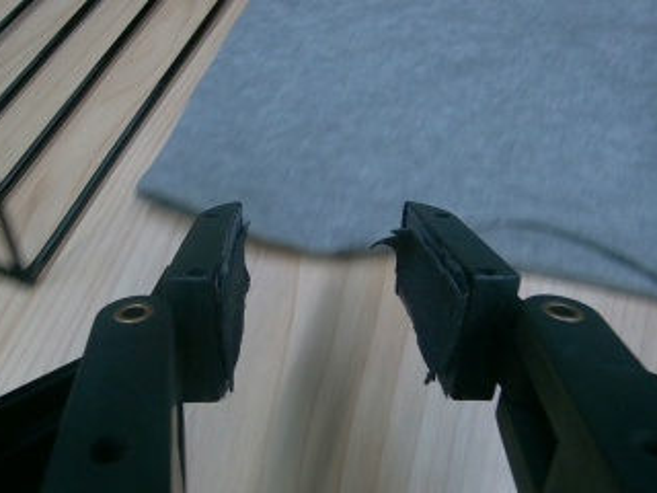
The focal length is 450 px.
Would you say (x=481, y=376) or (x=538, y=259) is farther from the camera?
(x=538, y=259)

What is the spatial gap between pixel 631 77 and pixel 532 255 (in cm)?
10.4

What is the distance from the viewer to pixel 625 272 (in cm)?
15.8

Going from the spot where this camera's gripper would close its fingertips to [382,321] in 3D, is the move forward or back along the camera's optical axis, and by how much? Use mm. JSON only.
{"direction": "forward", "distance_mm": 38}

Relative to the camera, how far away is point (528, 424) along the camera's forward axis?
0.239 ft

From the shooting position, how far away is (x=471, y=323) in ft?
0.259

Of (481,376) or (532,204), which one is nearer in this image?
(481,376)

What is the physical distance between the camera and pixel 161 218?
16.6 centimetres

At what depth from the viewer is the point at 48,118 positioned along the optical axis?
188 mm

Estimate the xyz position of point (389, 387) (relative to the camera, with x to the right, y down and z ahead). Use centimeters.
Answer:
(1.8, 4.4, 14.0)

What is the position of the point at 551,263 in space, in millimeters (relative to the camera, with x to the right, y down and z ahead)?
(76, 6, 159)

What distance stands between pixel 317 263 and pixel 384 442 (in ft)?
0.202

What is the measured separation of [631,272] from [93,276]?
18.7cm

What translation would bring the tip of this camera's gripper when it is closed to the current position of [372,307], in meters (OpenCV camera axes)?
(0.014, 0.018, 0.040)

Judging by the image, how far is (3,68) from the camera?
7.96 inches

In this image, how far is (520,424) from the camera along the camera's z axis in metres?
0.073

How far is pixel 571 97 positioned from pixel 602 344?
0.529 ft

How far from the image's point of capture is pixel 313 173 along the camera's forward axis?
0.174 metres

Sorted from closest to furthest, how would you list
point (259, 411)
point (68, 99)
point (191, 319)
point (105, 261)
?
point (191, 319) < point (259, 411) < point (105, 261) < point (68, 99)

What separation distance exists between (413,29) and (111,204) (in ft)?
0.513

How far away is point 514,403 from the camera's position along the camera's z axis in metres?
0.077

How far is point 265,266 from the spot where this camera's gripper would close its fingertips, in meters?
0.051

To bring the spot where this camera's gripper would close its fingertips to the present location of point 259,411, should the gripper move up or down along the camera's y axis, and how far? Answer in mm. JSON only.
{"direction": "down", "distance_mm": 49}

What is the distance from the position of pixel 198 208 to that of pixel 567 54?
17.6 cm

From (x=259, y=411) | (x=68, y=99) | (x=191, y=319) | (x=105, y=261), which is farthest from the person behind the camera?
(x=68, y=99)

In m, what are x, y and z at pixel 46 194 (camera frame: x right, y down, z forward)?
(-0.114, -0.021, 0.169)
